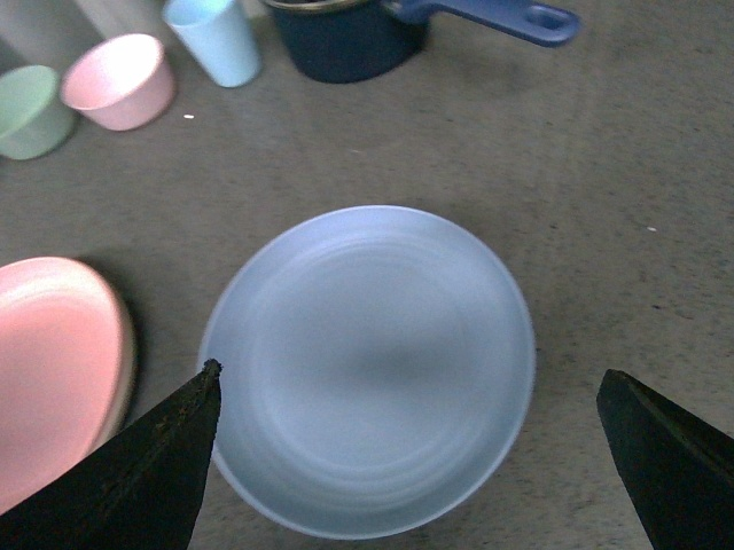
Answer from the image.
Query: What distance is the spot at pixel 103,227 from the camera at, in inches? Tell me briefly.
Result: I'd estimate 17.2 inches.
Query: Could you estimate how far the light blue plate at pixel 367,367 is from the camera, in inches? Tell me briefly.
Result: Approximately 12.1 inches.
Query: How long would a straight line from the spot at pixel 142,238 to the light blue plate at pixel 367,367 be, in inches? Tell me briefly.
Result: Just about 10.0 inches.
